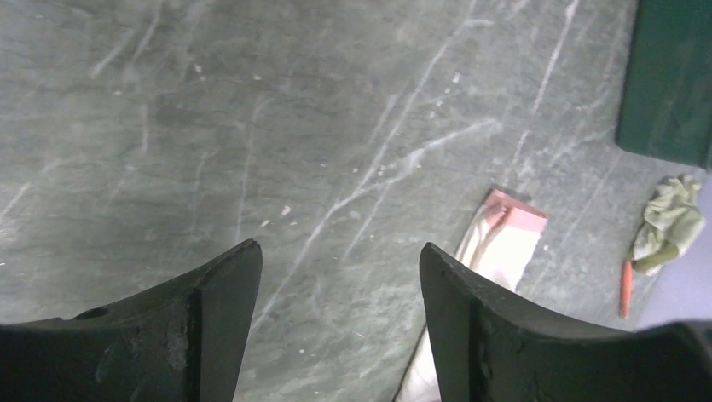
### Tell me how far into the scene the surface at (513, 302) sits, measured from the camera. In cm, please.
8.7 centimeters

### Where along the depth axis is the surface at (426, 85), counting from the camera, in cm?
23.5 centimeters

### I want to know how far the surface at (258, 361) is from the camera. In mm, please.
227 millimeters

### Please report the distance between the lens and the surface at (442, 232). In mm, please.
289 millimeters

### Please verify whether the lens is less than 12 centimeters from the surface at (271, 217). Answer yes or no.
No

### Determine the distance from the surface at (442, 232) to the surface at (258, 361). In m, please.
0.162 meters

